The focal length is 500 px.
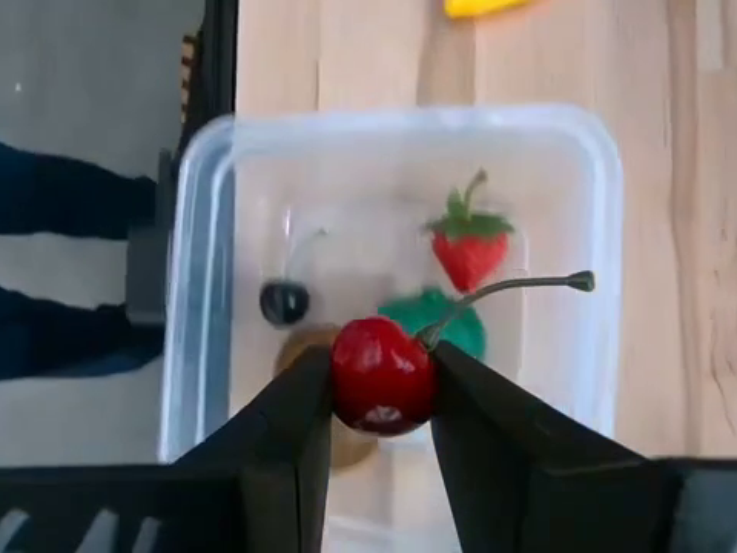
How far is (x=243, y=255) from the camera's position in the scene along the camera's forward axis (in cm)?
27.5

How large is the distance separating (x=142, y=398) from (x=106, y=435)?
0.156m

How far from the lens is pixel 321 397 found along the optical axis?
0.080 metres

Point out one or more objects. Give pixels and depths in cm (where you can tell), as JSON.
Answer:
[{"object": "tupperware", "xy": [398, 154]}, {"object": "red cherry", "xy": [378, 377], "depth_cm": 9.2}]

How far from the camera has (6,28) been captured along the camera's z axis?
1439mm

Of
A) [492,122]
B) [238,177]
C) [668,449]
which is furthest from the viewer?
[238,177]

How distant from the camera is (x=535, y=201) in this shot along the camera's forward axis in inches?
9.44

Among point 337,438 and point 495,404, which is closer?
point 495,404

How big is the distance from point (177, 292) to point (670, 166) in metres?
0.222

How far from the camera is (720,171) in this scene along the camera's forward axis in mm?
221

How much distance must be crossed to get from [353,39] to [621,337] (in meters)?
0.199

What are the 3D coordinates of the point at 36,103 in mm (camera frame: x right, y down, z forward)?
(-976, -507, 1393)

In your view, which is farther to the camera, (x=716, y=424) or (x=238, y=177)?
(x=238, y=177)

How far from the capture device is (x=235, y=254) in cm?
27.6

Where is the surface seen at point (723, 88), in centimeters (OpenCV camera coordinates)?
(15.3, -8.1, 22.2)

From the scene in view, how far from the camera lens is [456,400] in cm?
8.4

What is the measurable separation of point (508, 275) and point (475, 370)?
159mm

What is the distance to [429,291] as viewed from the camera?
218 millimetres
